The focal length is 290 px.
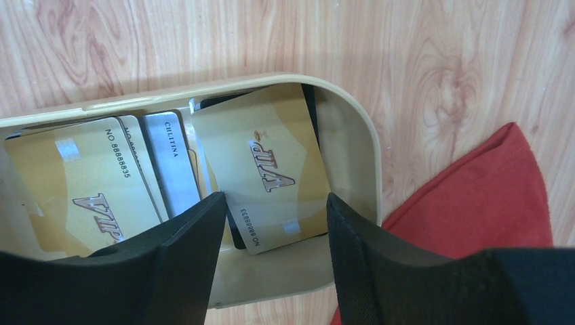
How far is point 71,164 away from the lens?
14.0cm

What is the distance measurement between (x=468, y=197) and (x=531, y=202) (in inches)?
1.66

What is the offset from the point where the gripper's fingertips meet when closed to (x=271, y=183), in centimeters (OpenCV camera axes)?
(-0.1, -0.8, 0.2)

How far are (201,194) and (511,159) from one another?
0.18 meters

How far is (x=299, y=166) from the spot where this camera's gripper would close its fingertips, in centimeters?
2.1

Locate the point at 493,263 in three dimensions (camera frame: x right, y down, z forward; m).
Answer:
(0.024, 0.012, 0.034)

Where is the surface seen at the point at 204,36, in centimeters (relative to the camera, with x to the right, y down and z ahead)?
(-3.8, -5.9, 13.7)

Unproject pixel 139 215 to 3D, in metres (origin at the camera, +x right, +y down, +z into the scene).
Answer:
(-0.077, 0.029, 0.153)

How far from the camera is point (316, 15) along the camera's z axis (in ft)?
0.46

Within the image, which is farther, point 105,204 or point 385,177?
point 385,177

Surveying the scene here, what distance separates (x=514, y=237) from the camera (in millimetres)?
177

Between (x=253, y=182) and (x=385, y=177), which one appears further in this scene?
(x=385, y=177)

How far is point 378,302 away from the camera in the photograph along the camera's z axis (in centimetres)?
6.5

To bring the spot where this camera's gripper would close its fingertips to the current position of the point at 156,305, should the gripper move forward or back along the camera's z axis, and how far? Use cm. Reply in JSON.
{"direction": "back", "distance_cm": 7.7}

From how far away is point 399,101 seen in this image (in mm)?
157

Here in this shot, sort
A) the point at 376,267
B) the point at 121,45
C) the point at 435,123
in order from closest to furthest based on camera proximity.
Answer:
the point at 376,267, the point at 121,45, the point at 435,123

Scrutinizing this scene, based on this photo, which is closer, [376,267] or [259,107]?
[376,267]

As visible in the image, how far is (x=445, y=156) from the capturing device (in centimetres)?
17.0

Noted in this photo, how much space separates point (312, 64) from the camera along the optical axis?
0.480 feet

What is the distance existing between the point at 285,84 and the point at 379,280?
9.7cm

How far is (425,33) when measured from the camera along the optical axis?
0.15 m

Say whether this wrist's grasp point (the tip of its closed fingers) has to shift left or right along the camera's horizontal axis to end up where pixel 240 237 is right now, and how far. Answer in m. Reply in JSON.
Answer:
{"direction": "left", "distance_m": 0.019}

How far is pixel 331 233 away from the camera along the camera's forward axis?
0.416 ft

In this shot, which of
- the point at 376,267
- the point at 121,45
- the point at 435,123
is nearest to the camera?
the point at 376,267

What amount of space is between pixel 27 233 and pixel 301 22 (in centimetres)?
18.2

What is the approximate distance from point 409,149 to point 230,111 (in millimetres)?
103

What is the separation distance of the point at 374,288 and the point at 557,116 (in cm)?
17.9
